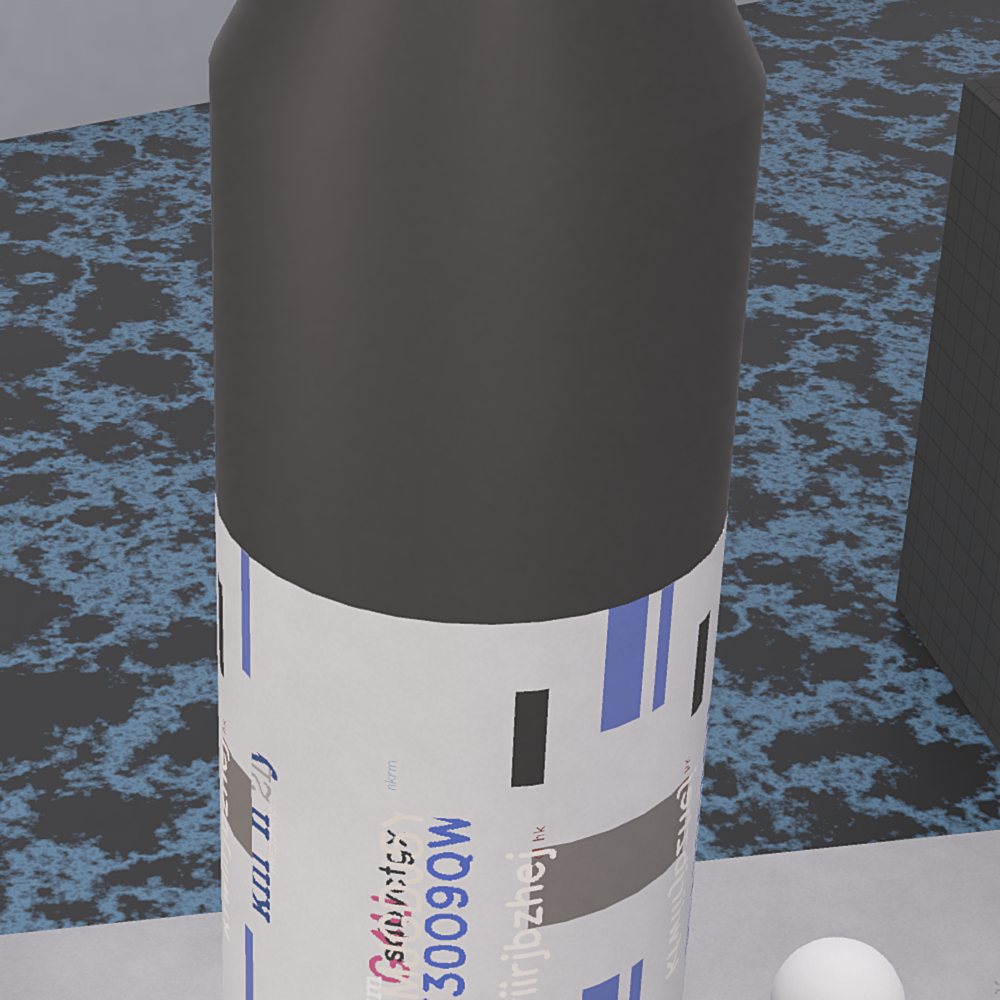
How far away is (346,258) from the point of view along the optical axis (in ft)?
1.245

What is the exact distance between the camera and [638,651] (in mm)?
418

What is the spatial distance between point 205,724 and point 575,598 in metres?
1.699

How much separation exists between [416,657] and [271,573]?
28mm

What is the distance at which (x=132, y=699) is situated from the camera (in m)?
2.106

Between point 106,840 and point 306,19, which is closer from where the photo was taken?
point 306,19

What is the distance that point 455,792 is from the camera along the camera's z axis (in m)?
0.419

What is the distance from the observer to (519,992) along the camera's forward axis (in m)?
0.441

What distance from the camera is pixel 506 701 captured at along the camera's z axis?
411 mm

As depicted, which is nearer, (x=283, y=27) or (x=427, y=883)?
(x=283, y=27)

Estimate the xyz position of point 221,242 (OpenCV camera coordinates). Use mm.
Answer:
(-44, -41, 404)

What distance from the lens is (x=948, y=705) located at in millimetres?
2146

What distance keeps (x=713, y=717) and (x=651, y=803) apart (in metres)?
1.690

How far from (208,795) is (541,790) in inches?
62.89

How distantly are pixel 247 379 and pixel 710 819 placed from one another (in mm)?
1619

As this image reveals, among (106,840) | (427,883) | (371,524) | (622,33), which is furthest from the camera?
(106,840)

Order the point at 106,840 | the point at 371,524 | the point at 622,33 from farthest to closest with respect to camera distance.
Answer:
the point at 106,840
the point at 371,524
the point at 622,33

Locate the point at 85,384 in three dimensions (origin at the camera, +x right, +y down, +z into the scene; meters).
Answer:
(-0.422, -0.118, 2.613)

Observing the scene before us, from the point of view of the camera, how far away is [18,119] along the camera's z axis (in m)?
3.209

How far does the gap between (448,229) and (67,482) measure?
209.5 centimetres

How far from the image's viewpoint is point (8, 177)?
3.099 metres

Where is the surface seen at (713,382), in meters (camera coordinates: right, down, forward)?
(0.034, -0.019, 0.407)

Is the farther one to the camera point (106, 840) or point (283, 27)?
point (106, 840)
